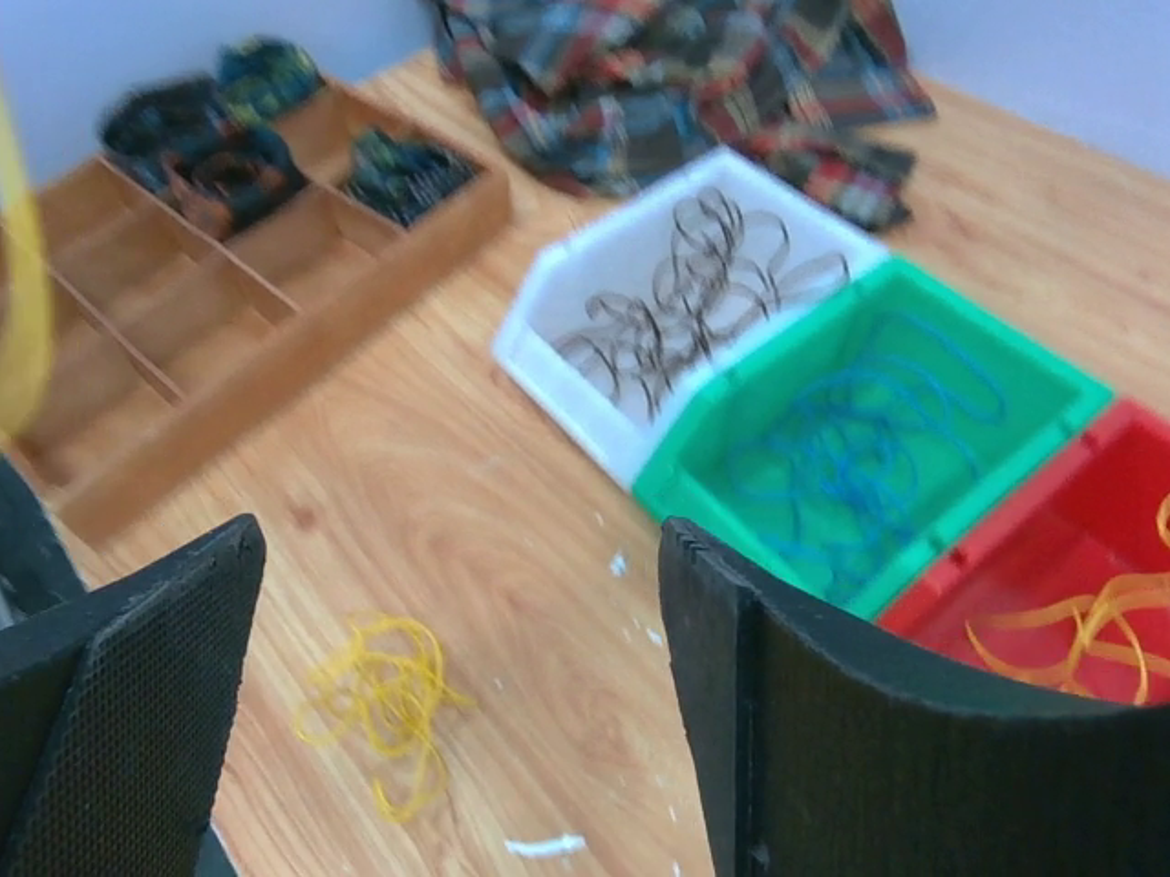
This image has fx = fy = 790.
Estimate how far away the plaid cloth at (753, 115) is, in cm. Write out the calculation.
Actual size ~ 33.8 cm
Edge pixels: (483, 115), (931, 115)
Size in the image = 931 - 483 = 448 px
Distance = focal length * actual size / size in the image = 790 * 33.8 / 448 = 59.6 cm
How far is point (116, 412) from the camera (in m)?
0.491
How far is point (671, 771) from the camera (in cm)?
34.6
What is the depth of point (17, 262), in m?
0.555
